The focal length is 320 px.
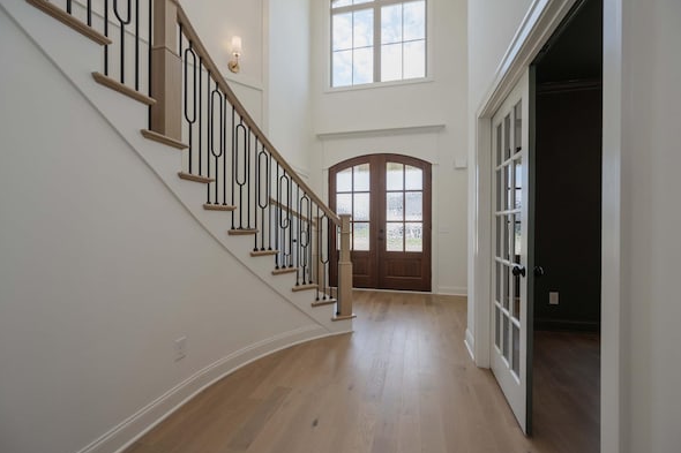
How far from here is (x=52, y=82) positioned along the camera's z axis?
4.19 feet

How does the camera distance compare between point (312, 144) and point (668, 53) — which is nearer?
point (668, 53)

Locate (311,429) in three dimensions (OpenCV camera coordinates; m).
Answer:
(-0.16, 1.09, 1.73)

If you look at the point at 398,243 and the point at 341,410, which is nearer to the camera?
the point at 341,410

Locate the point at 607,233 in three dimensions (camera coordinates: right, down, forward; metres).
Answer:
(0.75, 0.02, 0.88)

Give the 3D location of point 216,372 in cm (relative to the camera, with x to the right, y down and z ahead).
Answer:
(-86, 102, 225)

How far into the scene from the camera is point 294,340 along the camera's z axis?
2.90 metres

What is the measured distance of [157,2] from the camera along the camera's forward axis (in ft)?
6.31

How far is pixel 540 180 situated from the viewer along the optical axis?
338 cm

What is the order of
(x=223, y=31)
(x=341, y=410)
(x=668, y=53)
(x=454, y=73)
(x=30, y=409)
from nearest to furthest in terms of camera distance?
1. (x=668, y=53)
2. (x=30, y=409)
3. (x=341, y=410)
4. (x=223, y=31)
5. (x=454, y=73)

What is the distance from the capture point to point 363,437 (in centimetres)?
165

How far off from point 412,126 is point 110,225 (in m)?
4.55

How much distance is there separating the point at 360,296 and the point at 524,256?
338 centimetres

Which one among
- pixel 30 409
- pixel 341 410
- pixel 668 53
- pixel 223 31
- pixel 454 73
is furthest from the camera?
pixel 454 73

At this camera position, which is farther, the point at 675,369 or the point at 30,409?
the point at 30,409

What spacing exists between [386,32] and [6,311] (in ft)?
19.3

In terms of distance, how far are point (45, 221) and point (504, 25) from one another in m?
2.42

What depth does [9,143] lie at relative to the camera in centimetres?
115

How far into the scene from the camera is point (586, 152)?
10.7ft

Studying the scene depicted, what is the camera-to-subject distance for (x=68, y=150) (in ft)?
4.36

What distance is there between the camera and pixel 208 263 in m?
2.15

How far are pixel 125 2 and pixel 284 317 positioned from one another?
306 cm

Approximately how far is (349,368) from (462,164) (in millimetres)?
3681
